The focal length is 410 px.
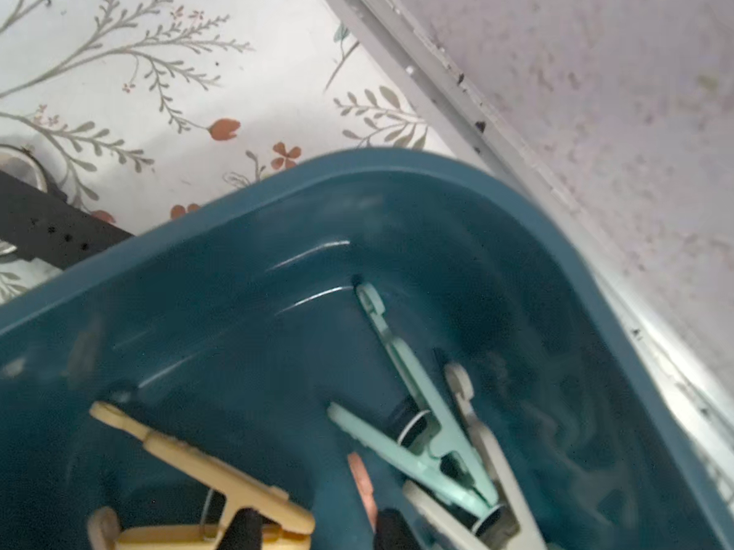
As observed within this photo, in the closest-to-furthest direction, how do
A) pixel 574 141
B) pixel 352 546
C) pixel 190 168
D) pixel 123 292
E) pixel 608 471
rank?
pixel 123 292 < pixel 608 471 < pixel 352 546 < pixel 190 168 < pixel 574 141

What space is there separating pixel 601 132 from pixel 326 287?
0.146 meters

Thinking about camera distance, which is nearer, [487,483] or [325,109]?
[487,483]

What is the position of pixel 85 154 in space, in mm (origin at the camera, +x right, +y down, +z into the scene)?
(-108, -43, 149)

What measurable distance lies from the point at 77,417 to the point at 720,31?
235mm

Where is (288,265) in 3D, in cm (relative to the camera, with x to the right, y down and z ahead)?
(-2.6, -0.3, 13.0)

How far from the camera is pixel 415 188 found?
0.101 meters

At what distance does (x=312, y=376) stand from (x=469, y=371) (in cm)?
5.4

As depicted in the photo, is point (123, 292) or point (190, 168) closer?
point (123, 292)

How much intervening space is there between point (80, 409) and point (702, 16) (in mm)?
231

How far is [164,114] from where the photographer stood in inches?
6.20

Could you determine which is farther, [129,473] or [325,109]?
[325,109]

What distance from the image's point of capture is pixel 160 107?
0.158 metres

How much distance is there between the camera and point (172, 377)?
5.13 inches

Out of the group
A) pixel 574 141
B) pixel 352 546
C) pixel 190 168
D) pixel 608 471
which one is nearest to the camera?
pixel 608 471

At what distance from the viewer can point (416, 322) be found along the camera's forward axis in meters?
0.149

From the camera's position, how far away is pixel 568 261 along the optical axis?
9.7 cm

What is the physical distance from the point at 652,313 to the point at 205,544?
23.5 centimetres

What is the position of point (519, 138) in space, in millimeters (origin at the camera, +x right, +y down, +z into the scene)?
(80, -67, 237)

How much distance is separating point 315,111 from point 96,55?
0.090 m

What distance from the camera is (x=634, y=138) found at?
0.636 ft

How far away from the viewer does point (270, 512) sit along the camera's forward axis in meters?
0.119

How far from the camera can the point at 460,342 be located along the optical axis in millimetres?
145
